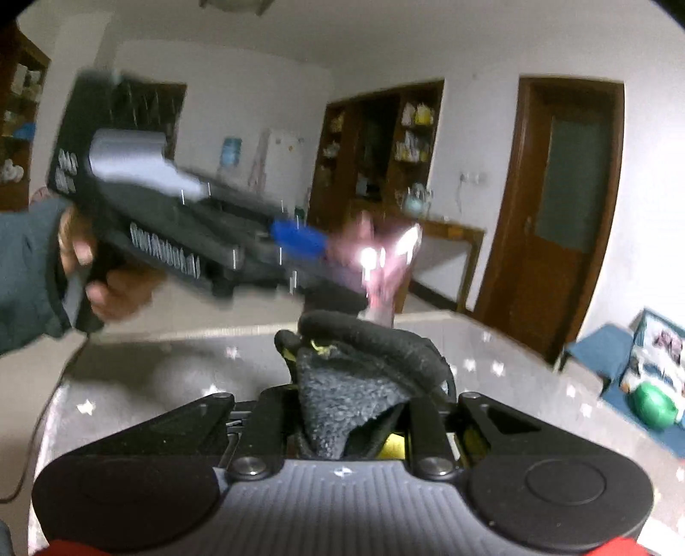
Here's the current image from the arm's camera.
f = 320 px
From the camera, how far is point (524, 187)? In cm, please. I'd say 186.7cm.
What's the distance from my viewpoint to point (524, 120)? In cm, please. Roughly 167.9cm.
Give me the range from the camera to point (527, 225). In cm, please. Depth: 198.7cm.
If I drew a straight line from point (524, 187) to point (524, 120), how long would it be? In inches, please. About 19.1in.
